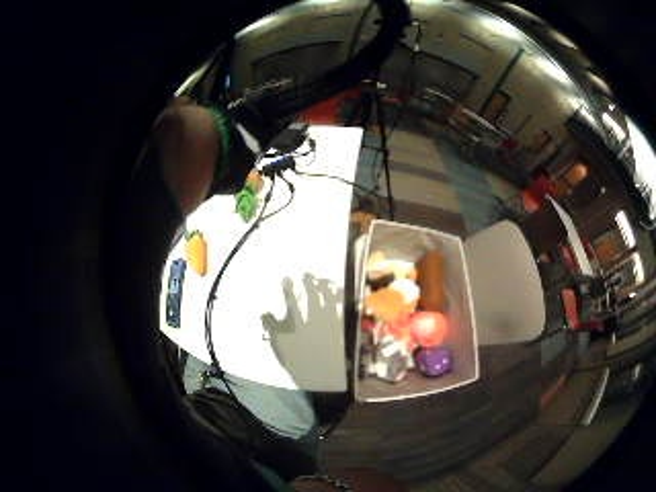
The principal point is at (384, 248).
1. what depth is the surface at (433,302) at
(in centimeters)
Its depth is about 45.4 cm.
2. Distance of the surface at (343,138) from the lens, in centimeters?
Depth: 48.3 cm.
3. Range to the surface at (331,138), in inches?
Looks like 18.6 in.
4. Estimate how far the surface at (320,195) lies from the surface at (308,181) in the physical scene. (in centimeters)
Roughly 6.2 cm in a straight line.
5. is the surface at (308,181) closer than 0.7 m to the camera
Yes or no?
Yes
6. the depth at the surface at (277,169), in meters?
I'd say 0.345 m.
